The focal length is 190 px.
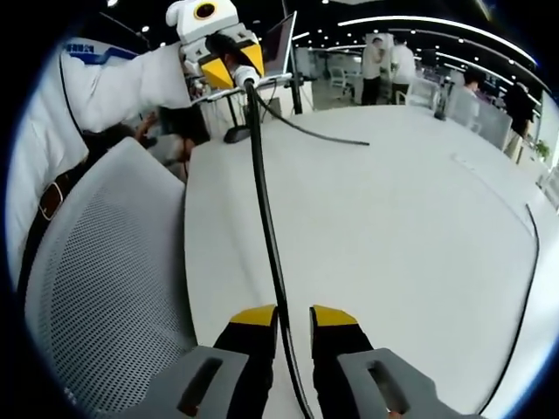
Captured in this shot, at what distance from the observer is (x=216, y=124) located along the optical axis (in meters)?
1.556

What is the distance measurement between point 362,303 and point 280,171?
0.243m

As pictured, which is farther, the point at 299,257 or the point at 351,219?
the point at 351,219

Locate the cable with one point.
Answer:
(266, 219)

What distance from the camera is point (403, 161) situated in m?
0.300

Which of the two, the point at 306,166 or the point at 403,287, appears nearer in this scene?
the point at 403,287

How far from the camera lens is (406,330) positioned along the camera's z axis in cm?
11.6

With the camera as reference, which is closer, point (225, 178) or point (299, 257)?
point (299, 257)

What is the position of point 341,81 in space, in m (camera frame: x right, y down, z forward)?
(1.200, -2.945, 3.101)

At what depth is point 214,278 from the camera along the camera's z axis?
0.604 feet

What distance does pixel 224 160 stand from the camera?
1.262 feet

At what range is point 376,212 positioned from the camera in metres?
0.219

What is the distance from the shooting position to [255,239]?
21.5 centimetres

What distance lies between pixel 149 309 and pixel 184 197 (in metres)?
0.241

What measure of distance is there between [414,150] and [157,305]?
53.0 centimetres

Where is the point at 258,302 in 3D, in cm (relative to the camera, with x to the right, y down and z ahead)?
(-2.6, 8.0, 16.1)

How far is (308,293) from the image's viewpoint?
16.1 cm
